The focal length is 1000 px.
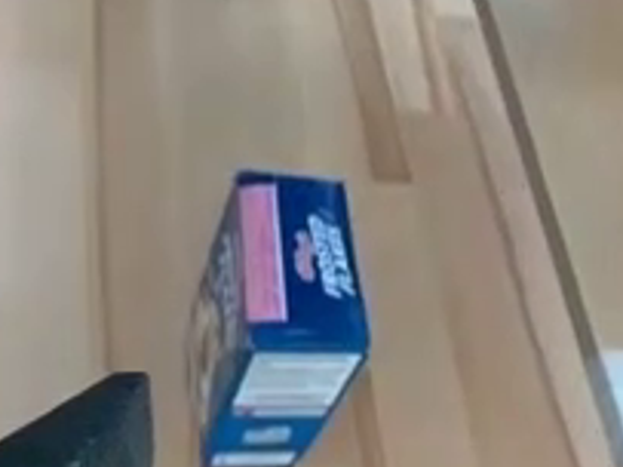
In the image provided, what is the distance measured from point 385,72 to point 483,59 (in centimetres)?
7.0

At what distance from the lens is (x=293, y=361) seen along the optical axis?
0.336 m

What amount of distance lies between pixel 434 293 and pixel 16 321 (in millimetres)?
202

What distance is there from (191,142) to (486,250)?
6.50 inches

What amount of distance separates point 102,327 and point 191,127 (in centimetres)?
13.0

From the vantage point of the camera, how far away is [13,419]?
1.361ft

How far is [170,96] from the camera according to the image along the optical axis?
1.758ft

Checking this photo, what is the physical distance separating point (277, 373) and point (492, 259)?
8.56 inches

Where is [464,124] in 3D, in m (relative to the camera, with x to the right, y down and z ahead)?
(0.090, -0.063, 0.580)

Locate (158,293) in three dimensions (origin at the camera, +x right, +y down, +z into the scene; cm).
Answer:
(-7.1, 2.8, 46.6)

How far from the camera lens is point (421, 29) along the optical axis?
61.7 cm

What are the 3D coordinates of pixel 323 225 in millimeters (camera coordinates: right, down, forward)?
(5, -3, 354)

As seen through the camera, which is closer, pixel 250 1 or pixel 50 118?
pixel 50 118

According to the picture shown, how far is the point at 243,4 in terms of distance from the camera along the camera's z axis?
59.1 centimetres

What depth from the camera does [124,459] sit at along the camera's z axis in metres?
0.093

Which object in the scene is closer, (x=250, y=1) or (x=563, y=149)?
(x=563, y=149)

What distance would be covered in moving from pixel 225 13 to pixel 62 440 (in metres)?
0.519

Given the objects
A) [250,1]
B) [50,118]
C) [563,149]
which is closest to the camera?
[563,149]

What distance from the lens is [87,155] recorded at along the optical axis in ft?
1.645

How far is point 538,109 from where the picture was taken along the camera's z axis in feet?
1.257

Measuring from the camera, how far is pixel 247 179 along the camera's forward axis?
36.0cm

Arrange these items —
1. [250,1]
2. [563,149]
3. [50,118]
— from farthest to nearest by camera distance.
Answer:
[250,1] → [50,118] → [563,149]
